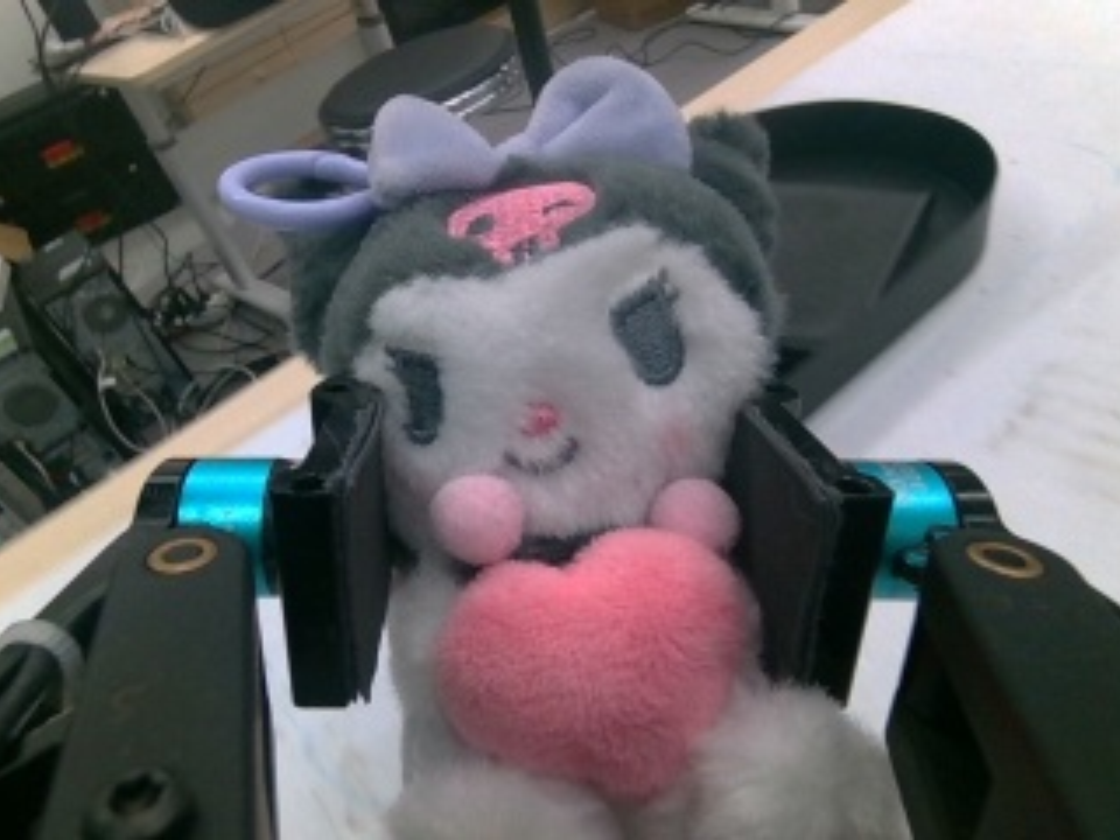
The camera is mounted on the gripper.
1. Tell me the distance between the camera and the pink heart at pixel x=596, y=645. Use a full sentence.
Along the camera's viewing axis, the pink heart at pixel x=596, y=645 is 8.4cm out.
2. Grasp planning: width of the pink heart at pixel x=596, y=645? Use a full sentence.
The width across the pink heart at pixel x=596, y=645 works out to 3.1cm.
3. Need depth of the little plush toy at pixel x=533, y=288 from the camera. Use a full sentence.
The distance from the camera to the little plush toy at pixel x=533, y=288 is 10.3cm.
